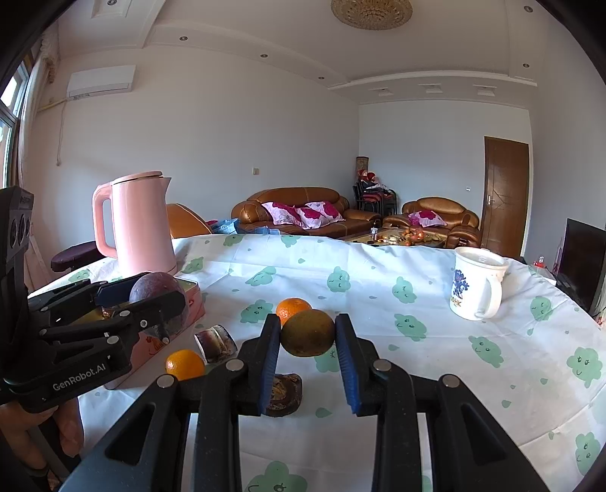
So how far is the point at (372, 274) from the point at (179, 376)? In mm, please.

356

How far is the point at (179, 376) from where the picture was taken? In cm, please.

17.4

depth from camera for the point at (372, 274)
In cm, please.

42.2

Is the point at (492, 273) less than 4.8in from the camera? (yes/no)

No

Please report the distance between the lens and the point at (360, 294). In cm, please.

38.8

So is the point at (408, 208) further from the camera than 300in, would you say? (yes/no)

No

